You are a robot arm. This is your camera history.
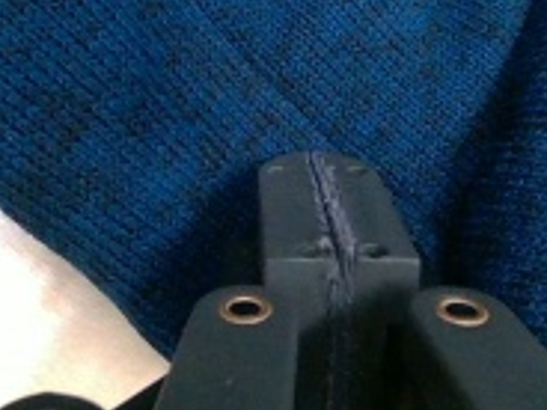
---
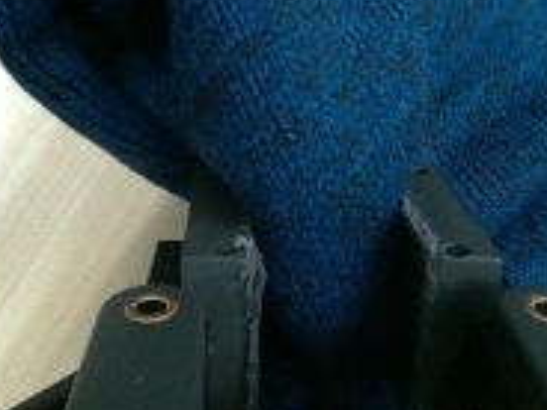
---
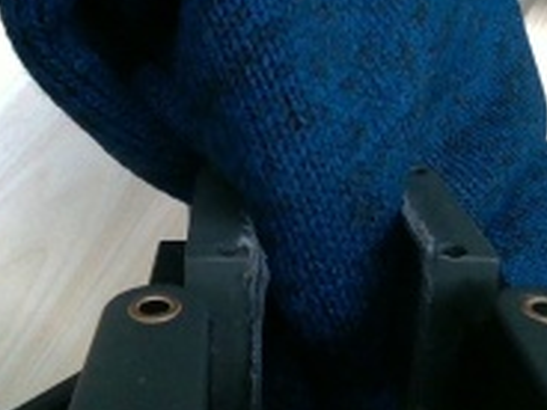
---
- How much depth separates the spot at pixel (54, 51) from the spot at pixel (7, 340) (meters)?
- 0.19 m.
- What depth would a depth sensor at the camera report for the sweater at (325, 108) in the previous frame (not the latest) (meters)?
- 0.08 m.
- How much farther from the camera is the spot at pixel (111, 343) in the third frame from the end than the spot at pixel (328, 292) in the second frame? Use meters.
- 0.02 m.
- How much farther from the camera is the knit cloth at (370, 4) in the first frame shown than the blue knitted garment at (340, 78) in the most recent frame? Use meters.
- 0.02 m.
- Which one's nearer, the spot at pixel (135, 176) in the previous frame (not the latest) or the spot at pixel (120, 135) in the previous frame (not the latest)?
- The spot at pixel (120, 135) in the previous frame (not the latest).
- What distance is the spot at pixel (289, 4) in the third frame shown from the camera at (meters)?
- 0.08 m.
